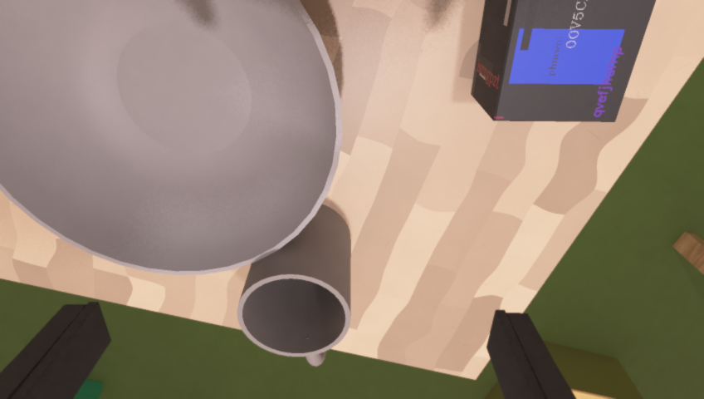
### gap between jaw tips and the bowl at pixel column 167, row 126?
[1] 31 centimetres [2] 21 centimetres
[2] 21 centimetres

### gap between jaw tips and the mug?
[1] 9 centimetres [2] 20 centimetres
[2] 20 centimetres

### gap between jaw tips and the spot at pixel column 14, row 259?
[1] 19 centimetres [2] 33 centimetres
[2] 33 centimetres

